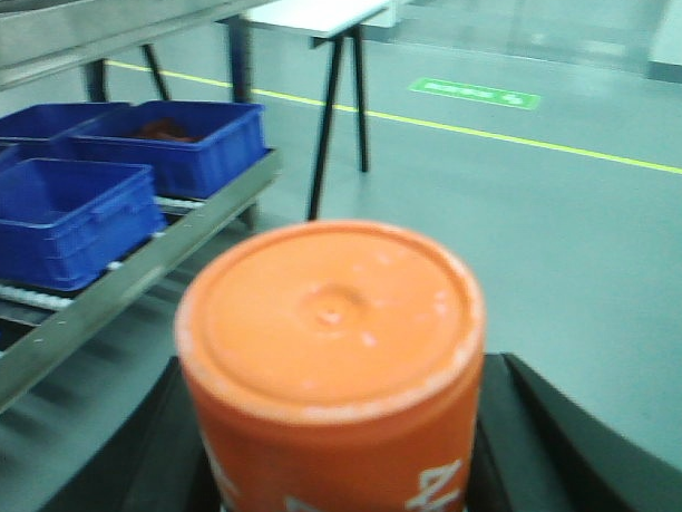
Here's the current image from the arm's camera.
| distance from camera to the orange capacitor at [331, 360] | 78 millimetres |
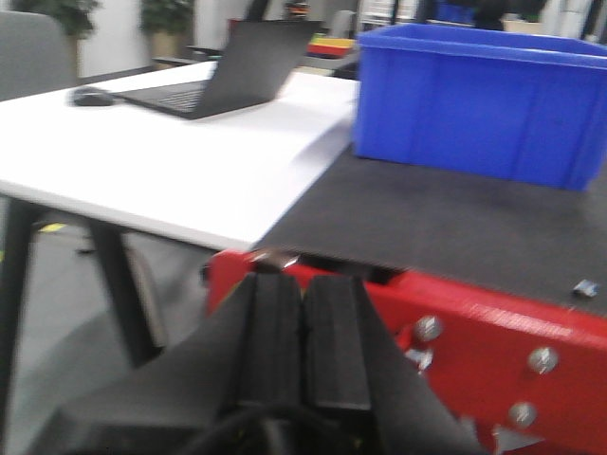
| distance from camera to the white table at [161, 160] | 697 millimetres |
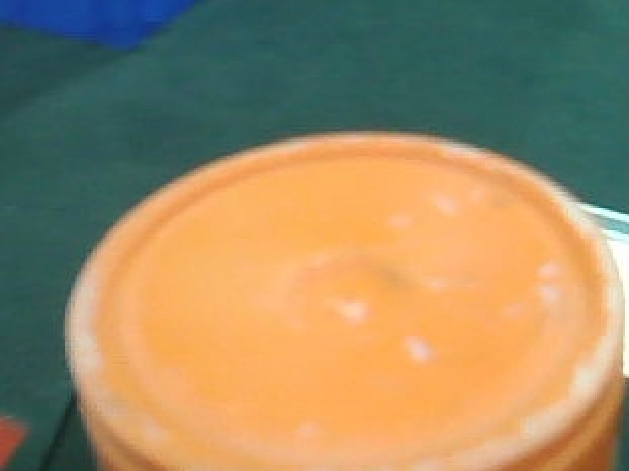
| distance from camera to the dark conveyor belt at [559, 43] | 691 millimetres |
